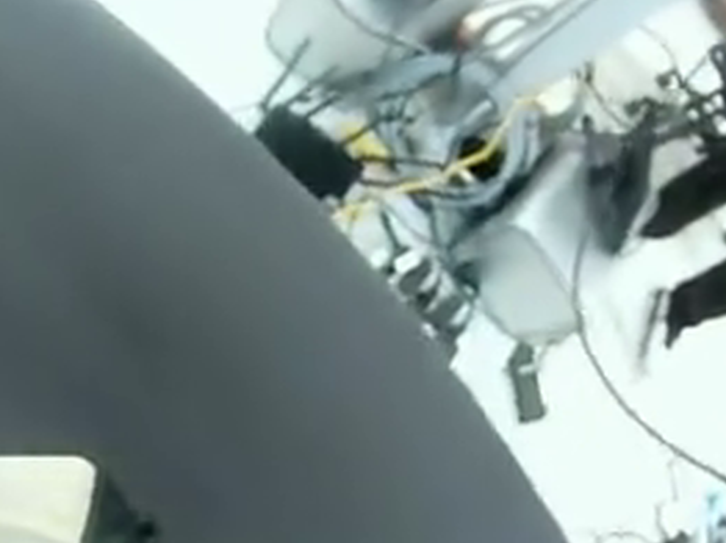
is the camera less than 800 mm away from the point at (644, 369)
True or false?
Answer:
False
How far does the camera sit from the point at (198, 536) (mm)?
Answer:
Approximately 219 mm
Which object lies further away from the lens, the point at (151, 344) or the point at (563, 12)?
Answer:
The point at (563, 12)
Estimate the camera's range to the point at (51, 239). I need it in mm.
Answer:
Approximately 225 mm
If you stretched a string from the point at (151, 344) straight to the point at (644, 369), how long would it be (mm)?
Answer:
Approximately 1584 mm
